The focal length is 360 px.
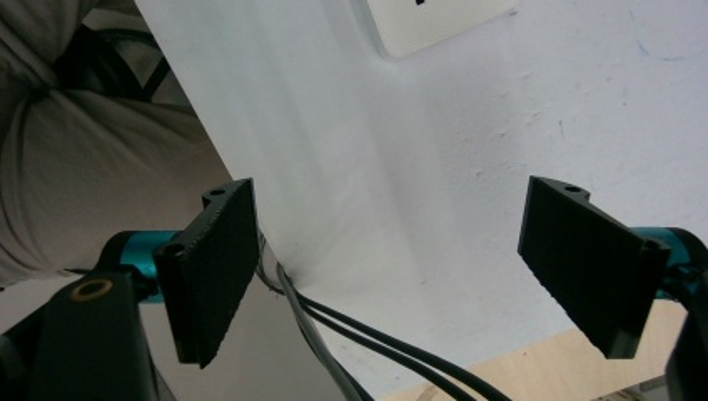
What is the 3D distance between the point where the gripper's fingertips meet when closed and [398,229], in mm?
175

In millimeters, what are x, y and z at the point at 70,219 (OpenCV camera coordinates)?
(-292, 20, 372)

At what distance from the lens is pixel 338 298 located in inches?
11.87

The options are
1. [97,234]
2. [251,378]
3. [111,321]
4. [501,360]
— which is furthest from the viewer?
[251,378]

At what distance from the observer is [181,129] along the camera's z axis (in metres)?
0.39

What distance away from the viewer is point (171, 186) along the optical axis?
389 millimetres

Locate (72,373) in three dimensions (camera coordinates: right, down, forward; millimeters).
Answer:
(-36, 22, 47)

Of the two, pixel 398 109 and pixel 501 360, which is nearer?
pixel 398 109

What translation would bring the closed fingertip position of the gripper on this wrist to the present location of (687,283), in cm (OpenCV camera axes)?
(5.3, 0.9, -4.6)

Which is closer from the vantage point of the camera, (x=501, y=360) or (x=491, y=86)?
(x=491, y=86)

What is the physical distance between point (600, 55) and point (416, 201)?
16.2 centimetres

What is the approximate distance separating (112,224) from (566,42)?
0.45m

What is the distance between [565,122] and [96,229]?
1.487 feet

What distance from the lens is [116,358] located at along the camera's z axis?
49mm

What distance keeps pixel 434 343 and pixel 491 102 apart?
0.21 meters

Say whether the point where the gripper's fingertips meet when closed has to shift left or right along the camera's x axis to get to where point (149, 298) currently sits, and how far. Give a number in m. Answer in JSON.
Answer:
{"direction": "left", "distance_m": 0.051}

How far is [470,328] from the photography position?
0.32 metres

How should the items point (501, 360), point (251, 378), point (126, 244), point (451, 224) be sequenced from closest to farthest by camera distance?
point (126, 244)
point (451, 224)
point (501, 360)
point (251, 378)

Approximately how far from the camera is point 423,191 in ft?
0.91

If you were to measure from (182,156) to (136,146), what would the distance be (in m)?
0.05

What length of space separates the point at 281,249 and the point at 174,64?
15.1 cm

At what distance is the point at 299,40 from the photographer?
0.24m

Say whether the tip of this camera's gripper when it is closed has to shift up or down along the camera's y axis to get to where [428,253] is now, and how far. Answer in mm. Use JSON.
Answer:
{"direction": "down", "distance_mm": 36}

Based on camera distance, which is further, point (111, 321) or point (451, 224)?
point (451, 224)

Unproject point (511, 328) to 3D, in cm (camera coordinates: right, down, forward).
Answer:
(13.9, 11.3, 31.9)

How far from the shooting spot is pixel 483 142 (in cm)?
26.6

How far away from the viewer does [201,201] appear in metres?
0.41
